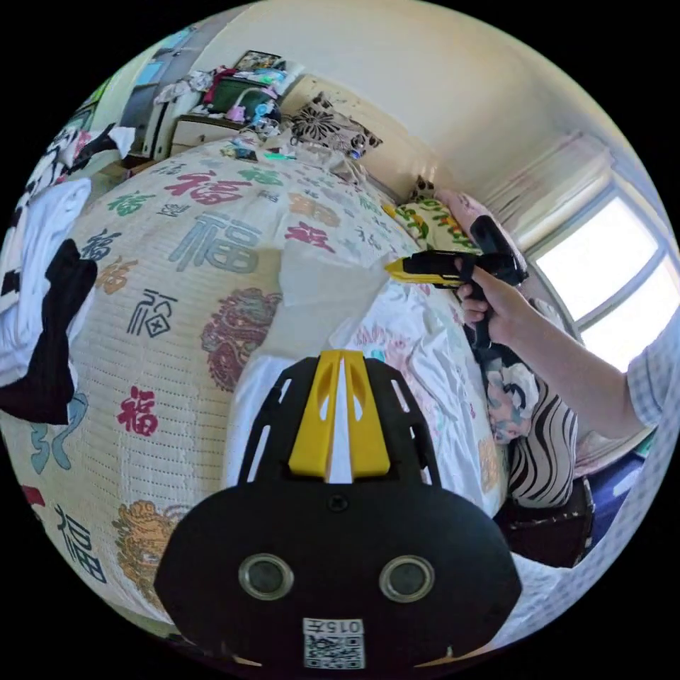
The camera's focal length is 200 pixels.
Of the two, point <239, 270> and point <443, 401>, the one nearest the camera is point <239, 270>.
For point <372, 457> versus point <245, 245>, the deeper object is point <245, 245>.
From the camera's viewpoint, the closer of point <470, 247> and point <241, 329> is point <241, 329>.
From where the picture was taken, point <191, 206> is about 0.311 m away.
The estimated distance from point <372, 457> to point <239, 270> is 0.364 m.
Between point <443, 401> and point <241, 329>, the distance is 0.483 m.
